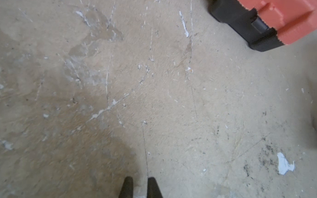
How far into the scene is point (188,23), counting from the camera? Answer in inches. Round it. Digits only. 6
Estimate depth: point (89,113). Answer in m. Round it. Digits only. 0.10
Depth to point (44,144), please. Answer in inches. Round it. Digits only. 3
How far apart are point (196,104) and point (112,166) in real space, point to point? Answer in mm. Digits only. 85
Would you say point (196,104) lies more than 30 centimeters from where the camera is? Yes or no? no
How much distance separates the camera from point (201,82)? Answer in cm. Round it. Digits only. 15
